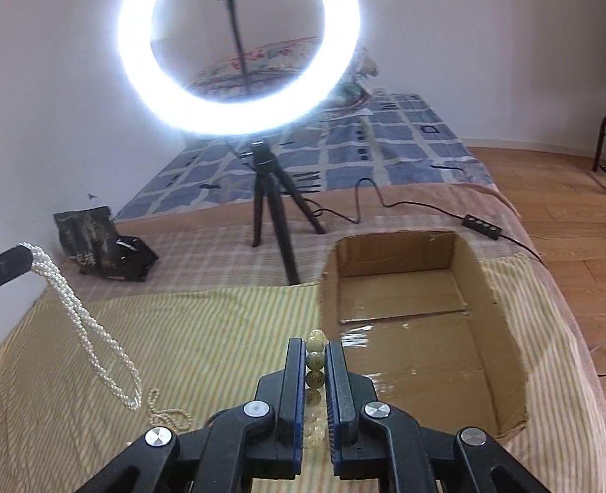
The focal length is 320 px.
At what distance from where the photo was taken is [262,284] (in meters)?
0.449

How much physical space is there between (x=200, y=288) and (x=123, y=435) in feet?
0.812

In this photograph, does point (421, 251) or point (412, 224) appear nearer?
point (421, 251)

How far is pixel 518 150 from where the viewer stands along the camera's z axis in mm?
1432

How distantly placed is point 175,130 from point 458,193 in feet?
3.497

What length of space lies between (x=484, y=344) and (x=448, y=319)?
2.31 inches

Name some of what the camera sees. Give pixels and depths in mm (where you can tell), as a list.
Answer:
- open cardboard box [408, 349]: 313 mm
- necklace [101, 344]
- cream bead bracelet [316, 359]

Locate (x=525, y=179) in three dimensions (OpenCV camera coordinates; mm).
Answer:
(1037, -331, 1186)

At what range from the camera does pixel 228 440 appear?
5.9 cm

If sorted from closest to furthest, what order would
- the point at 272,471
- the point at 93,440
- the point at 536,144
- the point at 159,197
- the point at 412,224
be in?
the point at 272,471 → the point at 93,440 → the point at 412,224 → the point at 159,197 → the point at 536,144

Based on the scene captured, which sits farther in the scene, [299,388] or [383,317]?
[383,317]

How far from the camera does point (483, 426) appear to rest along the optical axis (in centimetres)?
22.1

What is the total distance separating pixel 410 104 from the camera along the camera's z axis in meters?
1.207

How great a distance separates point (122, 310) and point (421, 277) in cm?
45.9

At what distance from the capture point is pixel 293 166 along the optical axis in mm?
810

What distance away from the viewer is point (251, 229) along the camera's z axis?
0.570 m

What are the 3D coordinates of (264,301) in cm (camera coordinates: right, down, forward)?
(-5.1, 7.3, 41.5)

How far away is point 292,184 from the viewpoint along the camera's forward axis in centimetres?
44.1
